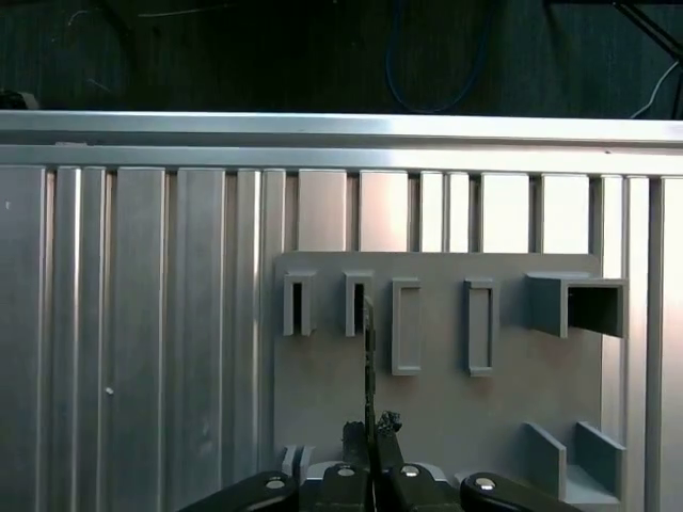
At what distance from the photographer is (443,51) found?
3.501ft

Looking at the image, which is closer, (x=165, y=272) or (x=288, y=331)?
(x=288, y=331)

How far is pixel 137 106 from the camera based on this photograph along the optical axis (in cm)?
107.6

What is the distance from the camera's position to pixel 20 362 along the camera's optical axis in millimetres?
272

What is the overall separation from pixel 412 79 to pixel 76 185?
3.147 feet

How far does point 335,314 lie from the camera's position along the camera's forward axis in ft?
0.876

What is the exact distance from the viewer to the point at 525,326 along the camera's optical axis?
267mm

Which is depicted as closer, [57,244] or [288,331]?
[288,331]

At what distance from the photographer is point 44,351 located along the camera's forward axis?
0.273m

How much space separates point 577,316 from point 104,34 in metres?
1.282

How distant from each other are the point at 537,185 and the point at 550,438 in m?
0.157

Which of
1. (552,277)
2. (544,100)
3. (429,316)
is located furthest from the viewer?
(544,100)

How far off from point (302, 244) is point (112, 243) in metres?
0.125

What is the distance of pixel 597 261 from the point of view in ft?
0.883

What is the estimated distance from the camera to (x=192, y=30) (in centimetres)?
107.4

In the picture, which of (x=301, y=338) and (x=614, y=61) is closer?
(x=301, y=338)

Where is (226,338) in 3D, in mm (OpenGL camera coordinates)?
(-73, -50, -273)

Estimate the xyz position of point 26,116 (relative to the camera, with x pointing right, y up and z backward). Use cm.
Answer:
(-20.4, 9.5, -27.3)

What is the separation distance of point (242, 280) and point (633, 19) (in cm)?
127.8

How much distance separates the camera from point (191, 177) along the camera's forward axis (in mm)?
275

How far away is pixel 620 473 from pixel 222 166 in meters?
0.294

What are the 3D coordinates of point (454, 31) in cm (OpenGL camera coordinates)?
(29.1, 58.7, -106.9)

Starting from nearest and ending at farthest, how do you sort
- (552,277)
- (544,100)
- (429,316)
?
(552,277) < (429,316) < (544,100)
